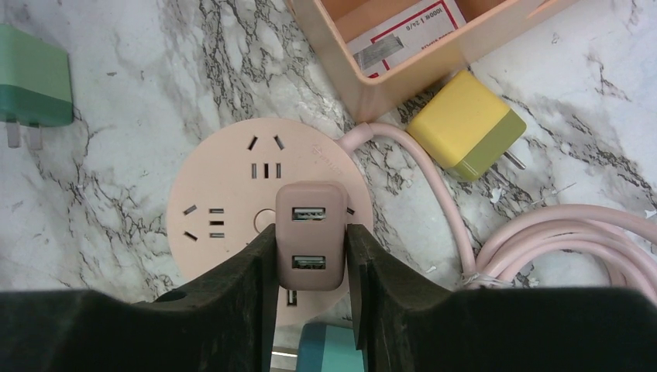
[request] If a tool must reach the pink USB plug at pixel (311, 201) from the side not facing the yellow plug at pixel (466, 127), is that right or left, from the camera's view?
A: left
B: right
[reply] A
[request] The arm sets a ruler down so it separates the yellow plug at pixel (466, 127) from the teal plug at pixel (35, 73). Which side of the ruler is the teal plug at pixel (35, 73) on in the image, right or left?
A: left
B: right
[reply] A
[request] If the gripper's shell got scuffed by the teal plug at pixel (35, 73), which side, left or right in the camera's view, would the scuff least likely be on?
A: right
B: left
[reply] A
